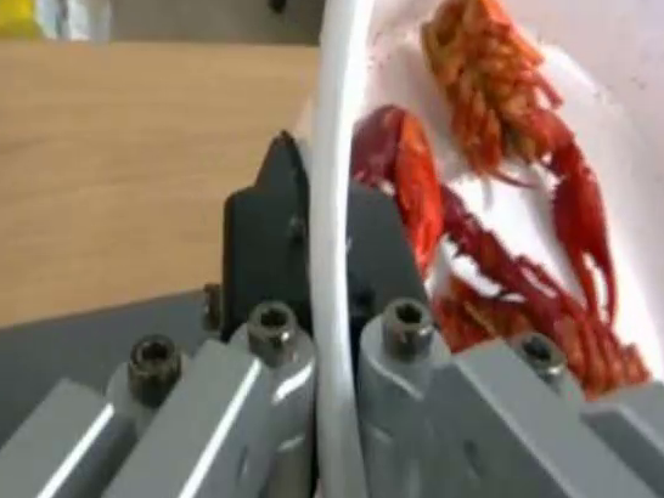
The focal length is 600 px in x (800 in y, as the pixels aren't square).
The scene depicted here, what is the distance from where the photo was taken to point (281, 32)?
2.125 m

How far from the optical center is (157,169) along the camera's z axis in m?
0.577

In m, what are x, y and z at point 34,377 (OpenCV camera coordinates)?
(-0.226, 0.074, 0.428)

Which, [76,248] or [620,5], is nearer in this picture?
[620,5]

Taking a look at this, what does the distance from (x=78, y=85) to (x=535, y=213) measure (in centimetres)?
49.1

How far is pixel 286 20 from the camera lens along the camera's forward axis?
2180mm

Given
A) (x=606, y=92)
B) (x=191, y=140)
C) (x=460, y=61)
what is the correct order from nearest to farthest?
(x=460, y=61) → (x=606, y=92) → (x=191, y=140)

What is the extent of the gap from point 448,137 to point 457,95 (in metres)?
0.012

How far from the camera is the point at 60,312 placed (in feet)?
1.537

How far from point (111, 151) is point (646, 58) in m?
0.458

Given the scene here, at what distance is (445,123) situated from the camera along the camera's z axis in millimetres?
216

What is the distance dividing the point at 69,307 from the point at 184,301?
10.1 cm

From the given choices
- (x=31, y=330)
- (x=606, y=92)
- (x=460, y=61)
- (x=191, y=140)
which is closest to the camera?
(x=460, y=61)

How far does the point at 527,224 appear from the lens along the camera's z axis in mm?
224

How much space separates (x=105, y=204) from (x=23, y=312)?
11.1 cm

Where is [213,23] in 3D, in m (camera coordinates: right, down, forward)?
(-0.410, -0.587, 1.973)

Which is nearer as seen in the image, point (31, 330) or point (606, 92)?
point (606, 92)

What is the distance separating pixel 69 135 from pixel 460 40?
440mm

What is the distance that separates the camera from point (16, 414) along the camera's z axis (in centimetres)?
41.2

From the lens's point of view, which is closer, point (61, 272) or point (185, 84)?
point (61, 272)

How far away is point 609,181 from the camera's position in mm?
246

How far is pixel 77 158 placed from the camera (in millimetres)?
529

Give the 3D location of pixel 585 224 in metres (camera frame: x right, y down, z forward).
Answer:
(0.091, -0.007, 0.228)
